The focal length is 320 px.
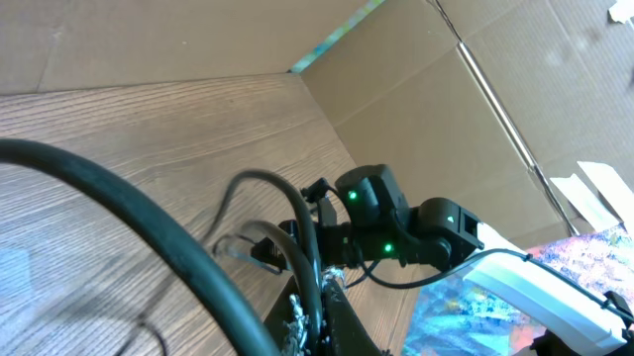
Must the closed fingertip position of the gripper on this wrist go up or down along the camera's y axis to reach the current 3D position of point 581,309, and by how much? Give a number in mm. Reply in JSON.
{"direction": "down", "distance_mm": 113}

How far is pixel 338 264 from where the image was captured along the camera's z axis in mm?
450

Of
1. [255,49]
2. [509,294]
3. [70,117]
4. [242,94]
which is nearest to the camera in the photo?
[509,294]

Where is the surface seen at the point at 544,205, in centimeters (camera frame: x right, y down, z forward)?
(62.7, 7.2, 88.4)

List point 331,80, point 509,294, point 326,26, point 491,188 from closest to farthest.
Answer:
point 509,294
point 326,26
point 491,188
point 331,80

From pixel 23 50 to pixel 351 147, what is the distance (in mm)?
851

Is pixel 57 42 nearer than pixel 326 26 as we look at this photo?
Yes

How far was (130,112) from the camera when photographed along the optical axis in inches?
21.46

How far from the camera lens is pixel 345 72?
1.028m

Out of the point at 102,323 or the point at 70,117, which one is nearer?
the point at 102,323

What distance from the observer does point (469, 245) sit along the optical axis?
371 mm

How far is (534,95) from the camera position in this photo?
81.5 centimetres

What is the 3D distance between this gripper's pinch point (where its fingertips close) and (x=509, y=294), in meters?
0.376

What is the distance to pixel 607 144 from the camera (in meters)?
0.779

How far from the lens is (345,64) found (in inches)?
40.15

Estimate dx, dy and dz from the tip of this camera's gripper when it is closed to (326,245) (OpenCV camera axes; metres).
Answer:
(0.013, 0.059, 0.352)

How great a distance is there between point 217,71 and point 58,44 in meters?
0.346

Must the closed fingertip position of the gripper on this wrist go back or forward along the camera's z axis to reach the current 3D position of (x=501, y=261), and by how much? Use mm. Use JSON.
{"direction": "forward", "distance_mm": 273}

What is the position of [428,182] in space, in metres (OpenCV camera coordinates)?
(0.346, 0.011, 1.009)

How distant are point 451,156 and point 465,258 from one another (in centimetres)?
63.9

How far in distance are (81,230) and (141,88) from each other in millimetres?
288

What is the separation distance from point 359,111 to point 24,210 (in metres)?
0.860

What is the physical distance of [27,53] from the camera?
1.270ft

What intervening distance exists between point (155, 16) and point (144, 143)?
0.659 ft

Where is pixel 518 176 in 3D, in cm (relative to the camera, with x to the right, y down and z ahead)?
(55.9, -0.7, 89.1)

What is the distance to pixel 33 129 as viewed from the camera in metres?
0.426
